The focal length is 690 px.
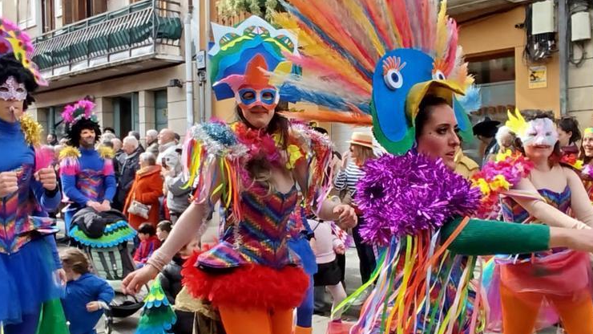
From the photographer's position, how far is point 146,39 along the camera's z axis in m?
15.5

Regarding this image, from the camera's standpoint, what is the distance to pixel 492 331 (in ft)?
16.1

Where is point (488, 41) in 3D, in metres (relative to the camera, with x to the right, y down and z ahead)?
(2.75, -1.79, 9.98)

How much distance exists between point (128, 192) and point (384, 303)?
8.76 meters

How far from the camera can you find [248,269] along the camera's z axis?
2867 mm

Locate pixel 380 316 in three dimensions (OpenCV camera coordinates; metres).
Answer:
(0.28, 0.50, 2.32)

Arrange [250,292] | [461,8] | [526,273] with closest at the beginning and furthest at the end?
[250,292], [526,273], [461,8]

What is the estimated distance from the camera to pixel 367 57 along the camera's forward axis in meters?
2.34

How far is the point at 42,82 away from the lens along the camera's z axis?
377 cm

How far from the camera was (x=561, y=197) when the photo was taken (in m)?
3.78

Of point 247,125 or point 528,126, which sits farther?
point 528,126

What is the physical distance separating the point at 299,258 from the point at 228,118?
2.44ft

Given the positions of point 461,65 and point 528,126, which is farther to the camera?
point 528,126

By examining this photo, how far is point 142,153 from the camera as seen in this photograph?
1040 cm

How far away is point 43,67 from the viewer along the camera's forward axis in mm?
19224

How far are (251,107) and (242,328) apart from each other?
95 cm

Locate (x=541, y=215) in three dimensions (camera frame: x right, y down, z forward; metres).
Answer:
(1.05, 0.21, 2.96)

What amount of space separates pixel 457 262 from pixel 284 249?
3.15ft

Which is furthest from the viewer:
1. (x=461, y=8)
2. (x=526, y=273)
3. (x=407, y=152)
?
(x=461, y=8)

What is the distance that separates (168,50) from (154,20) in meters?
0.72

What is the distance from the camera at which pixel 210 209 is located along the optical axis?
299 centimetres

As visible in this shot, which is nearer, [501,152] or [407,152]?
[407,152]

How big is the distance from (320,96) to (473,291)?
33.8 inches
